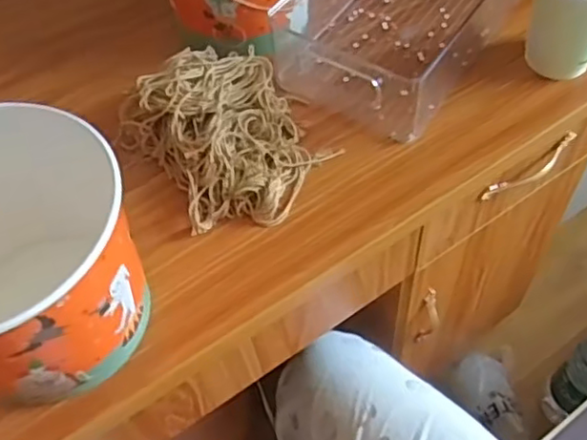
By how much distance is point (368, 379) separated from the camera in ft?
2.16

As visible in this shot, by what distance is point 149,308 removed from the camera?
47.1 cm

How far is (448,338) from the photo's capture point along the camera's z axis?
3.106 ft

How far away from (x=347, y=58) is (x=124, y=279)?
317 mm

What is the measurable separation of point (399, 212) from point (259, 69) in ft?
0.58

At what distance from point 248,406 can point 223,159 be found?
0.69 meters

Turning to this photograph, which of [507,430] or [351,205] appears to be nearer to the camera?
[351,205]

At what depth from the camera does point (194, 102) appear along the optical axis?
0.53 m

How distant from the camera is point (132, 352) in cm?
45.4

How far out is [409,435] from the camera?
60.5 cm

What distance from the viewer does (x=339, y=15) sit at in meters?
0.65

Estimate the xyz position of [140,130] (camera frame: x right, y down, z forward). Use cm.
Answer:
(-12.6, -7.5, 54.1)

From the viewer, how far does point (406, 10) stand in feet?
2.10

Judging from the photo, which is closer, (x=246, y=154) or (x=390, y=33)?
(x=246, y=154)

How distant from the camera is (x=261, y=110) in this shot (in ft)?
1.77

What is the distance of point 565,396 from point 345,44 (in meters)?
0.74

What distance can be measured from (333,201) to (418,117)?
0.382 feet

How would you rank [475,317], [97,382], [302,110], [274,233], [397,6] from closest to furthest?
[97,382] < [274,233] < [302,110] < [397,6] < [475,317]

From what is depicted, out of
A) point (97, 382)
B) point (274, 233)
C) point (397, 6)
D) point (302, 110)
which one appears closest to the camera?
point (97, 382)

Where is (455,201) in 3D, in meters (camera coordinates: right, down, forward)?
(0.161, -0.018, 0.620)

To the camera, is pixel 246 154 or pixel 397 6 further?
pixel 397 6

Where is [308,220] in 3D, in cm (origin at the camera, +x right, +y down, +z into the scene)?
(1.2, 0.1, 51.3)

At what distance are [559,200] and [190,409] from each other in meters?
0.53
